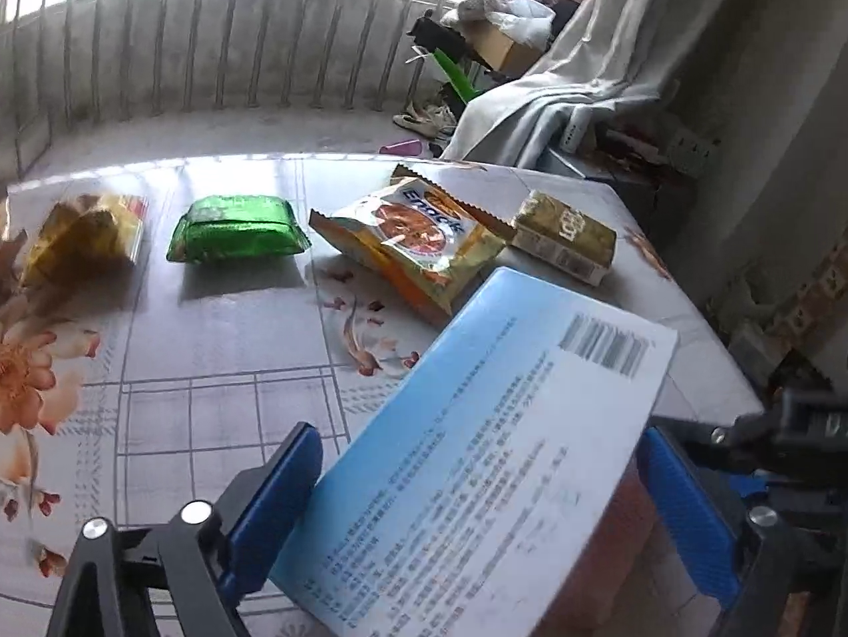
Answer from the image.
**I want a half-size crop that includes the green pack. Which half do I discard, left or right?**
right

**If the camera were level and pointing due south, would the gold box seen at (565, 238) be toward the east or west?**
west

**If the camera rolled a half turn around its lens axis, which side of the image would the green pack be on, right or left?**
right

